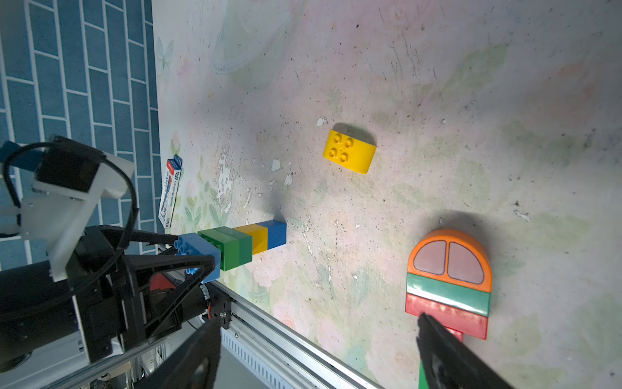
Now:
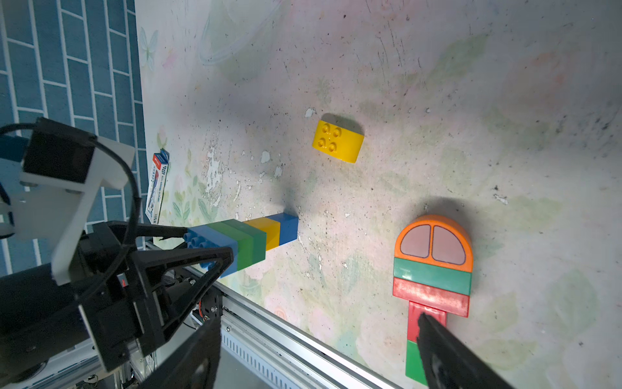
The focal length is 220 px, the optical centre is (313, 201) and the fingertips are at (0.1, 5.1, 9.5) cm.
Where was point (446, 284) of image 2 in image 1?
[462, 303]
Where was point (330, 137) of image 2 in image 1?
[341, 147]
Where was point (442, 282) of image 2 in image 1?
[458, 301]
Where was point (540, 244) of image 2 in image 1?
[566, 264]
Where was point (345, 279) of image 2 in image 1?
[355, 291]
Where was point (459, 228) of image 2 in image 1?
[477, 245]
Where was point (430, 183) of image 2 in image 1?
[445, 196]
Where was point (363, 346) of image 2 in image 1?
[373, 361]
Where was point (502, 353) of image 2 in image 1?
[523, 378]
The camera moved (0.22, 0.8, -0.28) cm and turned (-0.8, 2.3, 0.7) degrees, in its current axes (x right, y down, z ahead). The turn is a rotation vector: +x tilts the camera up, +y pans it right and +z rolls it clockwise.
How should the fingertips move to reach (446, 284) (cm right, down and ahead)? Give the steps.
Match in image 1: (462, 303)
Lens distortion: small
Corrected for the turn = (462, 303) rotated by (0.8, -2.3, -0.7) degrees = (450, 295)
Disparity in y = 295 - 284 = 11 px
Pixels from centre = 295 - 201 = 94 px
Depth = (focal length * move down - pixels from centre * move ahead) / disparity = (220 * 0.8 - 94 * (-0.28)) / 11 = (176 - (-26.32)) / 11 = 202.32 / 11 = 18.4 cm
Right of the camera ~ 11.1 cm
Down from the camera ~ 6.5 cm
Offset = (right, down, depth) - fingertips = (11.1, 6.5, 18.4) - (0.1, 5.1, 9.5) = (11.0, 1.4, 8.9) cm
Between the fingers? no
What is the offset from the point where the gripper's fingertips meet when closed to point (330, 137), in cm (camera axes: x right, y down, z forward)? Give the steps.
Match in image 1: (341, 147)
Lens distortion: small
Corrected for the turn = (341, 147) rotated by (0.8, -2.3, -0.7) degrees = (331, 144)
Disparity in y = 144 - 137 = 7 px, too small to triangulate
Depth by eye ~ 25.6 cm
Right of the camera ~ 2.0 cm
Down from the camera ~ -6.9 cm
Offset = (right, down, depth) - fingertips = (2.0, -6.9, 25.6) - (0.1, 5.1, 9.5) = (1.9, -12.0, 16.1) cm
Between the fingers? no
